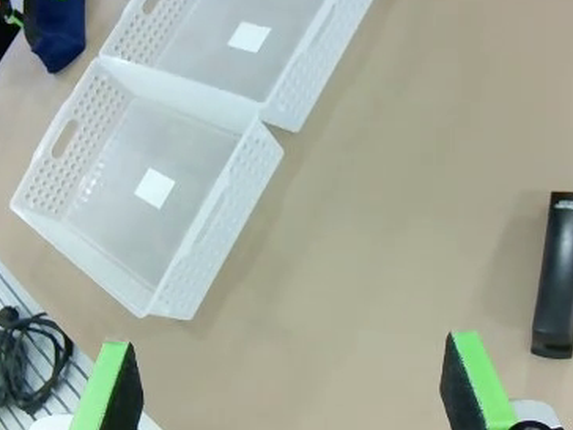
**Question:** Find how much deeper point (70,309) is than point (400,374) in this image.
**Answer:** 19.6 cm.

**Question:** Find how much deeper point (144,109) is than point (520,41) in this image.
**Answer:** 20.7 cm.

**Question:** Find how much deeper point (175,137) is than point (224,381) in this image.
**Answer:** 13.7 cm.

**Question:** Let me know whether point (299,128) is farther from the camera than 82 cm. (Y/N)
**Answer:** N.

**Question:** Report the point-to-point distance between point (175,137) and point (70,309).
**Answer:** 23.7 cm.

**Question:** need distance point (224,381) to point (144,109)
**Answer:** 35.7 cm.

